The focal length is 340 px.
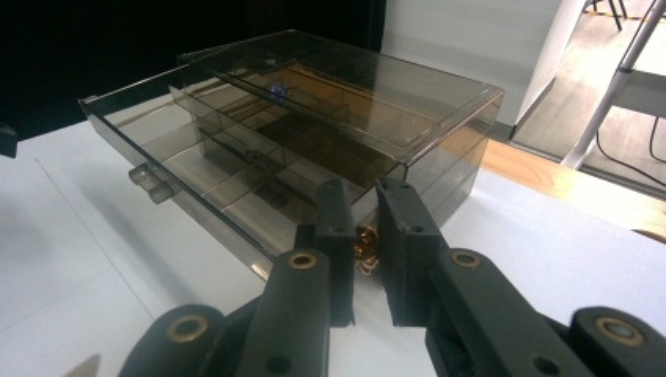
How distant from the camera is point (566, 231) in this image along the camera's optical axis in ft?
0.90

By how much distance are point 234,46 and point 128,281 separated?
0.22m

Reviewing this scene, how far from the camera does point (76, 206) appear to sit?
29.2cm

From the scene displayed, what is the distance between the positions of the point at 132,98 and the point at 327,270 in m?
0.26

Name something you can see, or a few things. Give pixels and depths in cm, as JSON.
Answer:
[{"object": "tiny blue bead", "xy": [275, 88], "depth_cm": 27.2}, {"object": "small handle", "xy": [148, 179], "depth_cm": 19.2}]

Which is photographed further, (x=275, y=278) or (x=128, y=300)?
(x=128, y=300)

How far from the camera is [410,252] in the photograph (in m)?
0.08

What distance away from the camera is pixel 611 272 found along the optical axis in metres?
0.24

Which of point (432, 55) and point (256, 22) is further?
point (432, 55)

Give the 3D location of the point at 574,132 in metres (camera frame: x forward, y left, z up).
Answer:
(1.646, -1.173, 0.268)

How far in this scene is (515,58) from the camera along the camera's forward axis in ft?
4.58

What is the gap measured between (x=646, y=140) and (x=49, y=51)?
224.1 cm

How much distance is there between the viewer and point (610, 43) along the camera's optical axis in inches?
108.72

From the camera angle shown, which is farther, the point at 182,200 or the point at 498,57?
the point at 498,57

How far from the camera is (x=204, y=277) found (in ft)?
0.79

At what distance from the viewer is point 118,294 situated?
0.23 m

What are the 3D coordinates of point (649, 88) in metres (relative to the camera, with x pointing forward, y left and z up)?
(1.208, -1.128, 0.353)

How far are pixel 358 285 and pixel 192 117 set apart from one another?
204 millimetres
